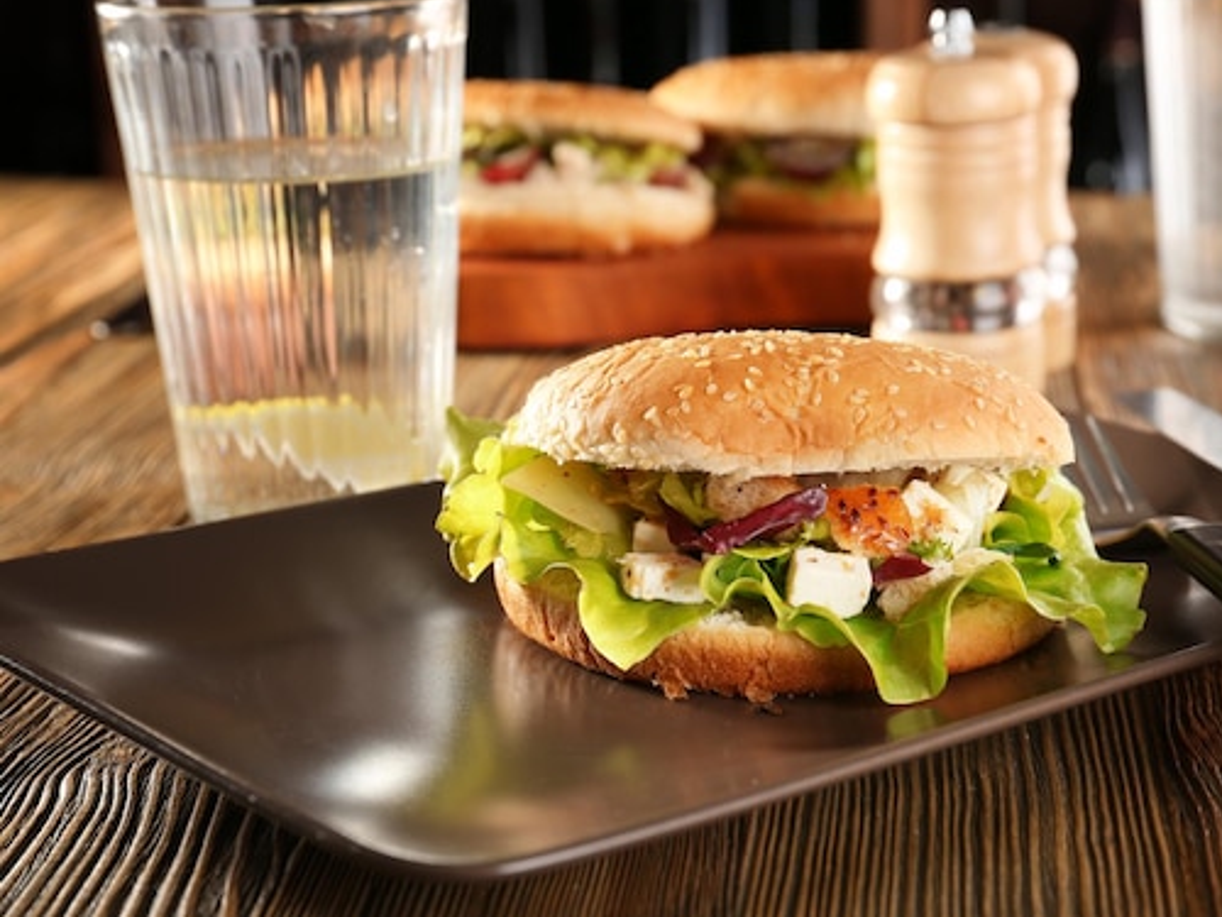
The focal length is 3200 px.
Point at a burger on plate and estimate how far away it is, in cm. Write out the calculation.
Pixel: (780, 517)
Endpoints: (443, 497), (1142, 570)
Size in pixels = √((1142 − 443)² + (570 − 497)²) = 703 px
Physical size ≈ 13.6 cm
Distance = focal length × physical size / size in pixels = 3200 × 13.6 / 703 = 61.9 cm
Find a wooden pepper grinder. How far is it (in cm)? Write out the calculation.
Pixel: (959, 201)
Endpoints: (939, 11), (973, 353)
Size in pixels = √((973 − 939)² + (353 − 11)²) = 344 px
Physical size ≈ 9.3 cm
Distance = focal length × physical size / size in pixels = 3200 × 9.3 / 344 = 86.5 cm
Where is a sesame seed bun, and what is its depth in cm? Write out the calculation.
Pixel: (778, 438)
Endpoints: (499, 566), (1071, 443)
Size in pixels = √((1071 − 499)² + (566 − 443)²) = 585 px
Physical size ≈ 11.3 cm
Distance = focal length × physical size / size in pixels = 3200 × 11.3 / 585 = 61.8 cm
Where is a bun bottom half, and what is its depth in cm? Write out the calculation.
Pixel: (758, 644)
Endpoints: (509, 619), (1052, 629)
Size in pixels = √((1052 − 509)² + (629 − 619)²) = 543 px
Physical size ≈ 10.2 cm
Distance = focal length × physical size / size in pixels = 3200 × 10.2 / 543 = 60.1 cm
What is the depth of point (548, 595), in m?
0.623
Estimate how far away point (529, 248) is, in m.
0.990
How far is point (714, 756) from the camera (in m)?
0.567
